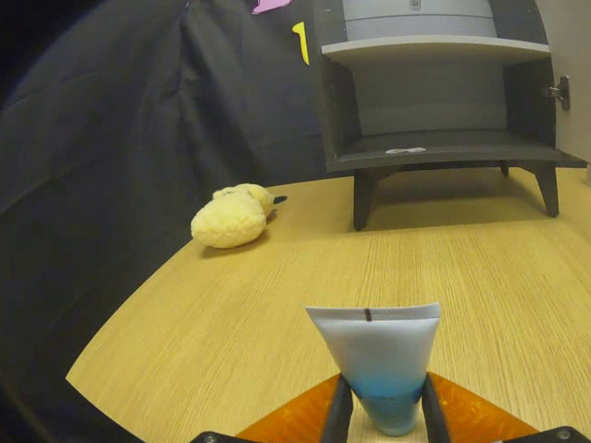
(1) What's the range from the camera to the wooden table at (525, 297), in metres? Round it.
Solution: 0.20 metres
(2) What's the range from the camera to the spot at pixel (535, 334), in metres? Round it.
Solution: 0.16 metres
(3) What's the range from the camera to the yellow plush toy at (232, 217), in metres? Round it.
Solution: 0.47 metres
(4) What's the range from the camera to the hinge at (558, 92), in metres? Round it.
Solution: 0.23 metres
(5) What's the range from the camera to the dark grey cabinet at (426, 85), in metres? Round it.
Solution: 0.49 metres
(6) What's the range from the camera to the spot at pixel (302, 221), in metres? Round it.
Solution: 0.52 metres
